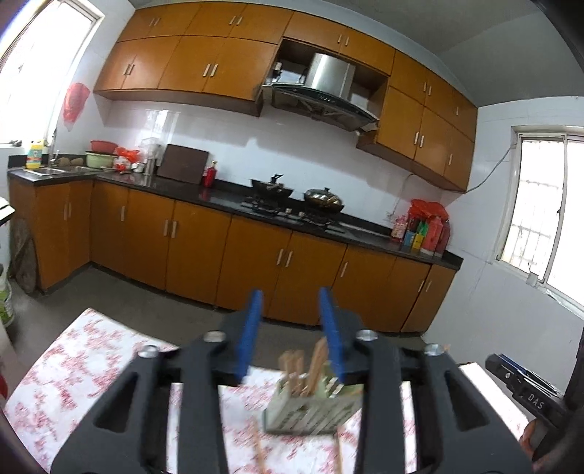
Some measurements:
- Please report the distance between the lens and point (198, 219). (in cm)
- Point (198, 219) sits about 130 cm away.
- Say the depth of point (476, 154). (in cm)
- About 153 cm from the camera.
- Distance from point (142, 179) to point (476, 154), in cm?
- It's about 295 cm.
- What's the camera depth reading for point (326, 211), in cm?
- Its depth is about 160 cm.
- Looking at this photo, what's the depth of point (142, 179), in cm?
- Roughly 135 cm.
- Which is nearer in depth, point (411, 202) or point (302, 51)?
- Point (302, 51) is nearer.
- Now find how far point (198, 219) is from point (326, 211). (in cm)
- It comes to 88 cm.
